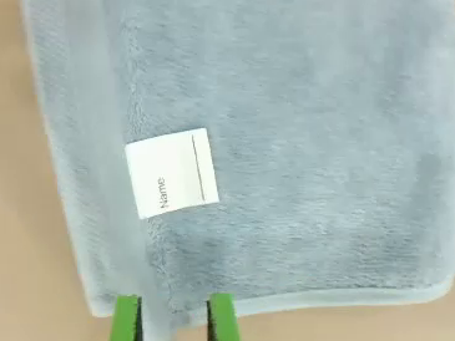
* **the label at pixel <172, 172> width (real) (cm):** 3.5
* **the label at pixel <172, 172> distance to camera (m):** 0.188
